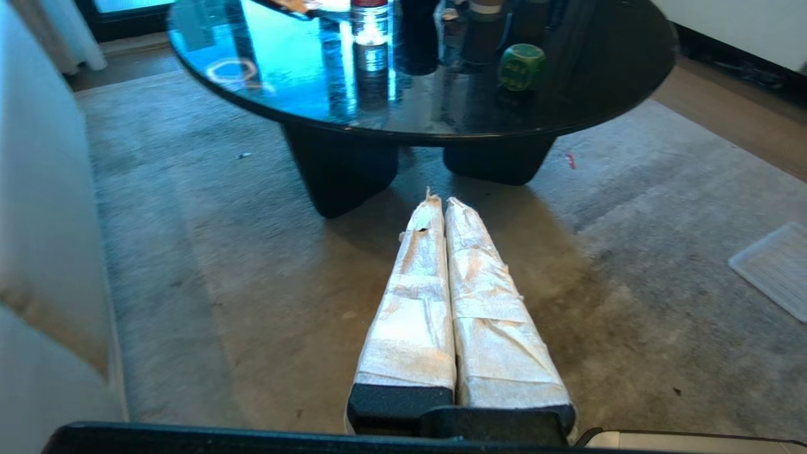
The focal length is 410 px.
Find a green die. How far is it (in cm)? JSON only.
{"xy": [522, 62], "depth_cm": 55.6}
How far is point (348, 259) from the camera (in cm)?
94.1
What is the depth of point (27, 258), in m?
0.46
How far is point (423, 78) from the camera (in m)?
0.62
